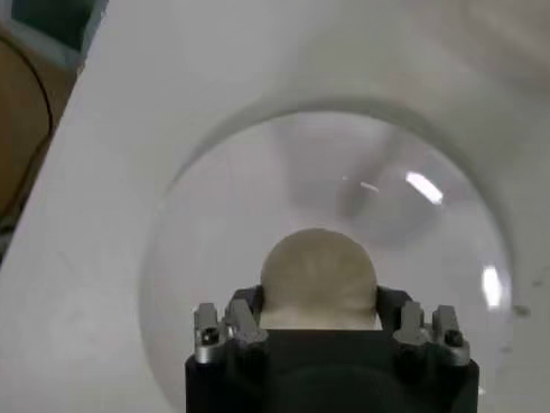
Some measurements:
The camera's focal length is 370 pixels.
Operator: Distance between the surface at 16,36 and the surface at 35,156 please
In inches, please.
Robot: It's about 14.9 inches.
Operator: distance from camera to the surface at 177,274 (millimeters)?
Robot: 322 millimeters or so.
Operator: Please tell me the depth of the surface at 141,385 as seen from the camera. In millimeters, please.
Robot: Around 349 millimeters.
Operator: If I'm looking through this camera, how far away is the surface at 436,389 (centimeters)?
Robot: Its depth is about 12.7 centimeters.
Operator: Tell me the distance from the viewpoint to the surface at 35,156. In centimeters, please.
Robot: Looks like 112.1 centimeters.
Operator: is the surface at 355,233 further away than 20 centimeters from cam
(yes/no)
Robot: yes
